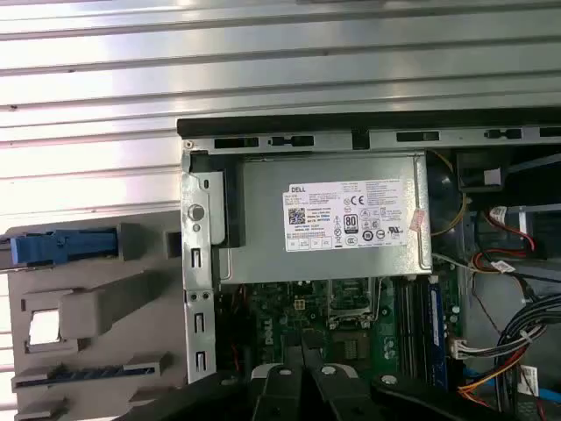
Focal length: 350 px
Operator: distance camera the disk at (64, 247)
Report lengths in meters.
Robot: That's 0.250 meters.
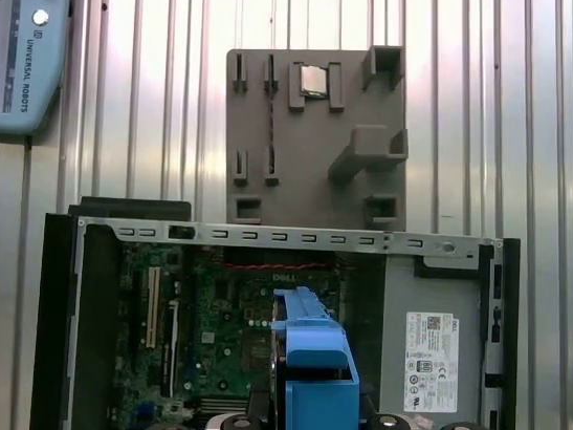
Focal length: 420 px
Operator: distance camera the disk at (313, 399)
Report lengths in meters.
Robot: That's 0.115 meters.
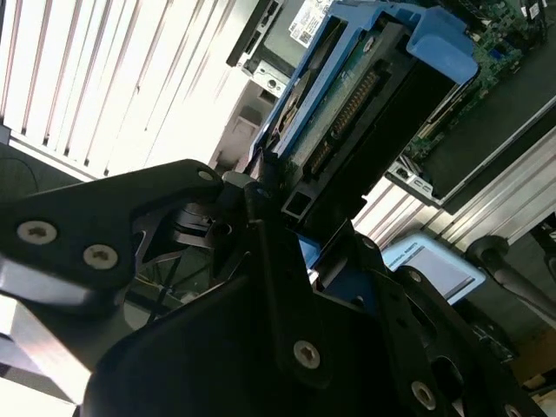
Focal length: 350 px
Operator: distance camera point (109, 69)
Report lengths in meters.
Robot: That's 0.570 meters.
